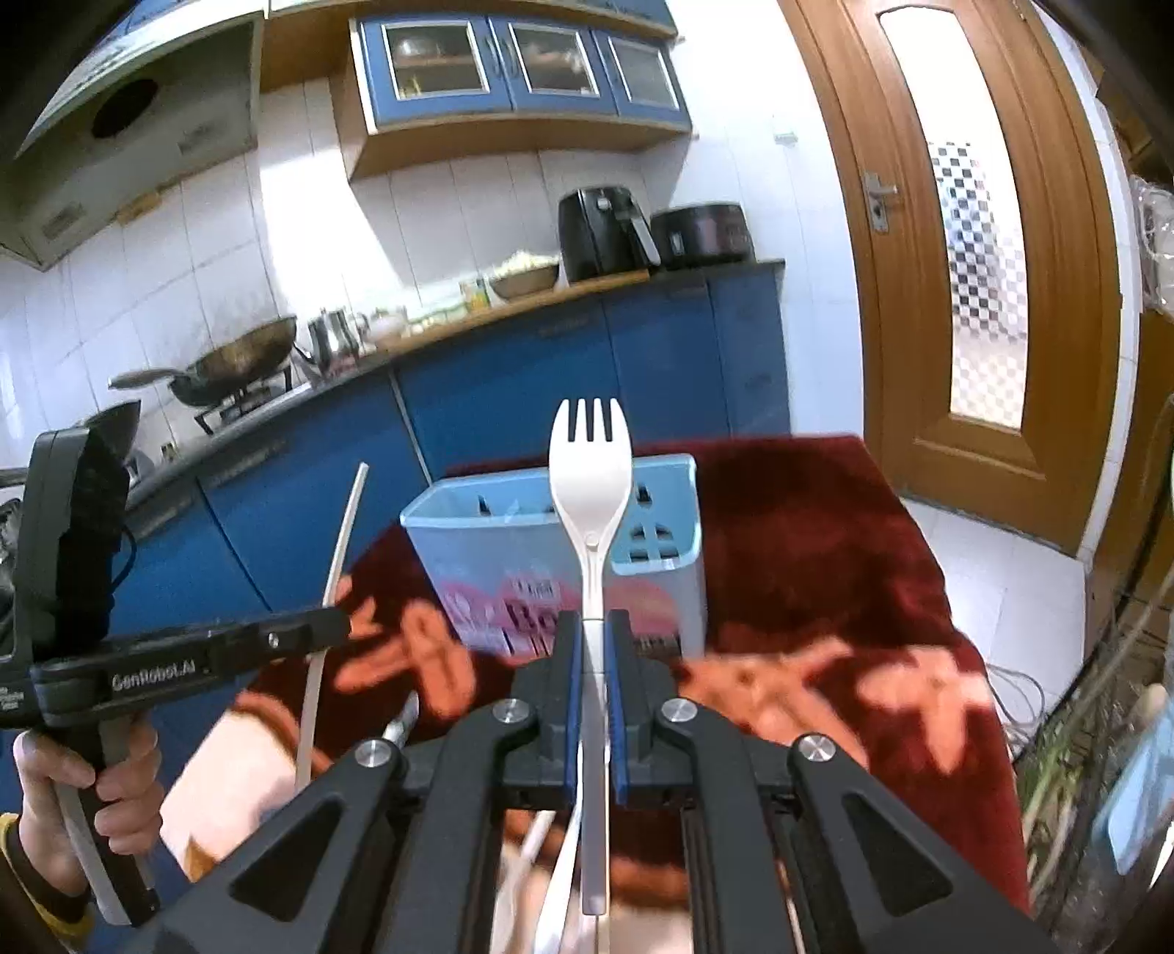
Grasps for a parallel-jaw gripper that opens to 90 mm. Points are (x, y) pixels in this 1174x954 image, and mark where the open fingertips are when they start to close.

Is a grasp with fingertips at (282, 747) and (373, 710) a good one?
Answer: Yes

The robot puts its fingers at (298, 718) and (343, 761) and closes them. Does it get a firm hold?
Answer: Yes

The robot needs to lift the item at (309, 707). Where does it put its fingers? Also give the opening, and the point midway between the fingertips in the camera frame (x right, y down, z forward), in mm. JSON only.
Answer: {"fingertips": [[296, 717], [349, 746]], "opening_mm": 47, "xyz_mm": [-128, 106, 168]}

